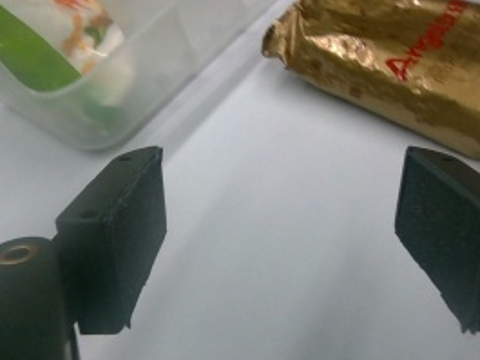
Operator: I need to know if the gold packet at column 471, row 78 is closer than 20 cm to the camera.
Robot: yep
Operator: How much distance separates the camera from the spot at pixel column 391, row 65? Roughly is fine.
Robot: The spot at pixel column 391, row 65 lies at roughly 18 cm from the camera.
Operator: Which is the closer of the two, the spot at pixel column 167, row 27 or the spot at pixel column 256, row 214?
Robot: Comparing the spot at pixel column 167, row 27 and the spot at pixel column 256, row 214, the smaller distance from the camera belongs to the spot at pixel column 256, row 214.
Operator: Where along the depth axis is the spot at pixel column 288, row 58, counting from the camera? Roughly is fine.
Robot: The z-distance from the camera to the spot at pixel column 288, row 58 is 21 cm.
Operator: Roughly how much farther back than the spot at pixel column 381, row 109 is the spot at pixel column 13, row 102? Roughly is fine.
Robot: The depth gap between the spot at pixel column 381, row 109 and the farther spot at pixel column 13, row 102 is 5 cm.
